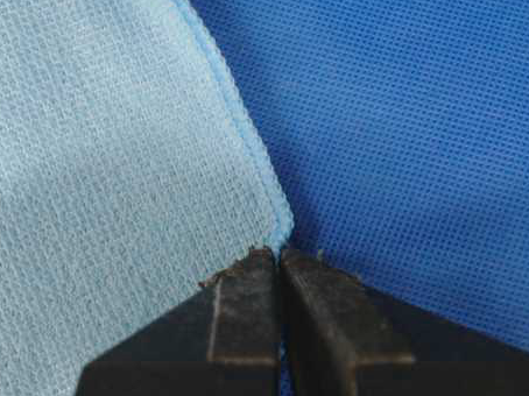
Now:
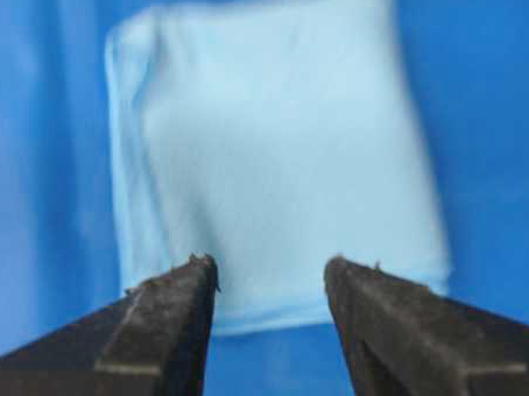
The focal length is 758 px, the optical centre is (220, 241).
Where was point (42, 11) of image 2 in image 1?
out of view
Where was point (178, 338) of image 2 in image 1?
on the gripper
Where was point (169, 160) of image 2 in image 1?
out of view
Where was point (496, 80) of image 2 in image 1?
out of view
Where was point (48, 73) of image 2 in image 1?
out of view
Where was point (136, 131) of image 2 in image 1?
out of view
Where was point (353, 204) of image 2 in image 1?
out of view
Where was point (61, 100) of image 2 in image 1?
out of view
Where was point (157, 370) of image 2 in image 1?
on the gripper
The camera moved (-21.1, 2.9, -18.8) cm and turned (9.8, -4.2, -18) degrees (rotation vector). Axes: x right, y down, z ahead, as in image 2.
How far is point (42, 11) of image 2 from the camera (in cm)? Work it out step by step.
Same point in image 1: out of view, so can't triangulate
Estimated depth ≈ 37.9 cm
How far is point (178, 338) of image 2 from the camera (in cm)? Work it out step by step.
Same point in image 1: it moves with the camera, so can't triangulate
Estimated depth ≈ 9.8 cm
